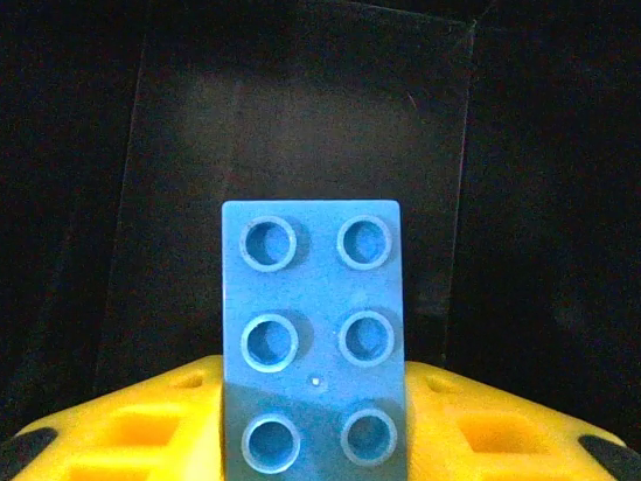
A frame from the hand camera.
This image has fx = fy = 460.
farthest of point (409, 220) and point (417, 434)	point (409, 220)
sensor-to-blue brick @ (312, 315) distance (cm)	7.7
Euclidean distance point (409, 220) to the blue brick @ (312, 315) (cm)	6.7
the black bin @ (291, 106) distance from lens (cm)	13.4
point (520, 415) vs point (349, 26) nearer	point (520, 415)
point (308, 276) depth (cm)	7.8
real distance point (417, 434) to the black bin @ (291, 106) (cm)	9.5
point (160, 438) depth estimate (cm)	7.1
